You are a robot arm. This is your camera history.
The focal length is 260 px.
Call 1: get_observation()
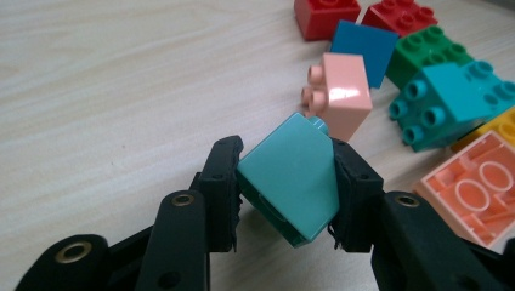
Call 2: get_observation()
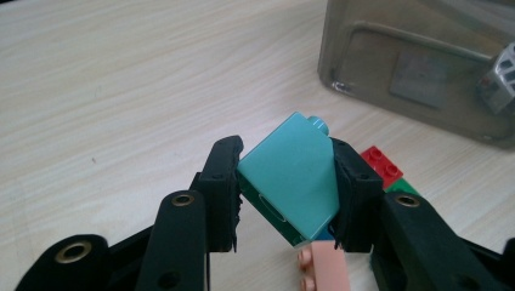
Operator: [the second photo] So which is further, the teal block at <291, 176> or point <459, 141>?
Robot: Point <459, 141>
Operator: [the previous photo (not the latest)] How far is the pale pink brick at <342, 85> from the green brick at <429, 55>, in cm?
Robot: ~6.3 cm
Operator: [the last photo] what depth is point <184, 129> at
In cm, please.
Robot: ~24.3 cm
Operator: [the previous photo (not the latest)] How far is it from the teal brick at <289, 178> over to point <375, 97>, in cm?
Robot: ~10.1 cm
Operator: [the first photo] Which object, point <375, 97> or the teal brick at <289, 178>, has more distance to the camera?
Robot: Point <375, 97>
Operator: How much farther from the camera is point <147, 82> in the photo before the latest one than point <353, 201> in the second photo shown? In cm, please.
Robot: 7.6 cm
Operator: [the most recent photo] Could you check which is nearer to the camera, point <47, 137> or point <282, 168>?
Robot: Point <282, 168>
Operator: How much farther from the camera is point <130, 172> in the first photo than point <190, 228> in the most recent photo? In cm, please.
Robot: 6.6 cm
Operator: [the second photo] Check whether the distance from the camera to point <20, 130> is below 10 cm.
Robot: Nope
